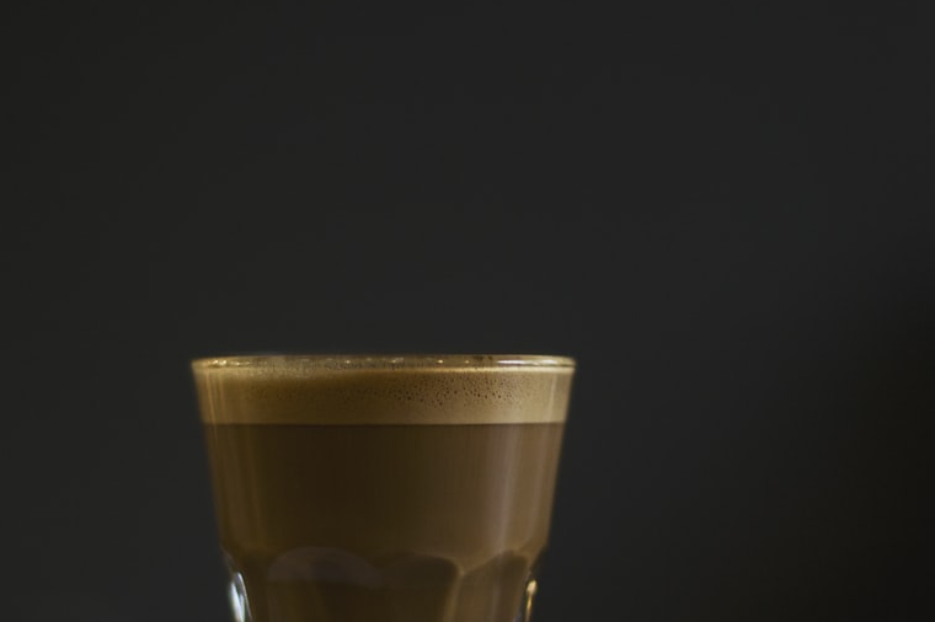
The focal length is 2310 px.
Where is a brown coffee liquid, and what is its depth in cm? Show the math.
Position in the image: (383, 534)
Edge pixels: (220, 536), (545, 531)
Size in the image = √((545 - 220)² + (536 - 531)²) = 325 px
Actual size ≈ 6.6 cm
Depth = focal length · actual size / size in the image = 2310 · 6.6 / 325 = 46.9 cm
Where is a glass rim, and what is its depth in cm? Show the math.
Position in the image: (389, 360)
Edge pixels: (192, 363), (575, 363)
Size in the image = 575 - 192 = 383 px
Actual size ≈ 7.7 cm
Depth = focal length · actual size / size in the image = 2310 · 7.7 / 383 = 46.4 cm
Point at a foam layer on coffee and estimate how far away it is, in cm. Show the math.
Position in the image: (383, 390)
Edge pixels: (197, 390), (566, 387)
Size in the image = √((566 - 197)² + (390 - 387)²) = 369 px
Actual size ≈ 7.5 cm
Depth = focal length · actual size / size in the image = 2310 · 7.5 / 369 = 47.0 cm
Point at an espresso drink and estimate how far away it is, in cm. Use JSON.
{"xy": [381, 545], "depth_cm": 46.7}
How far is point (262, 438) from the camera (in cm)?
47.4
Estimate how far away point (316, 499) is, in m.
0.469
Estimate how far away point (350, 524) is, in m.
0.467
